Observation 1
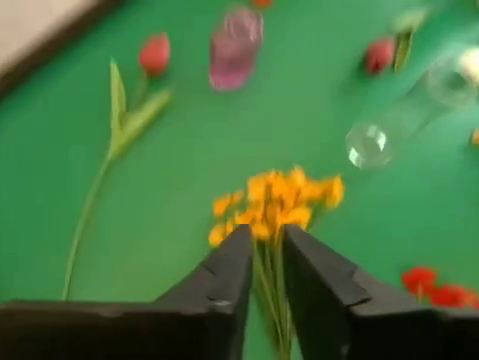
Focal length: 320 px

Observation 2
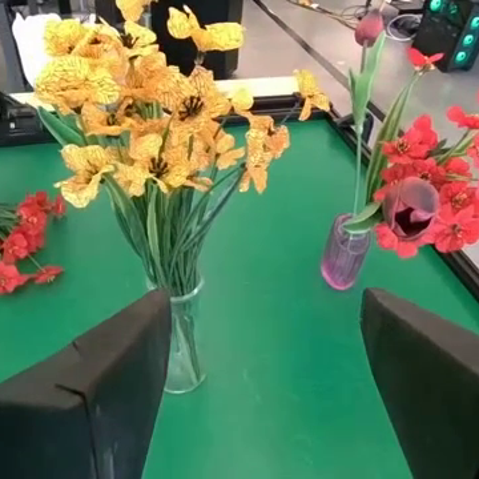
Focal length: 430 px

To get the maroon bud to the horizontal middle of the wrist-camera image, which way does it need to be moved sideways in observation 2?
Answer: left
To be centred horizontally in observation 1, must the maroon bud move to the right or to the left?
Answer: left
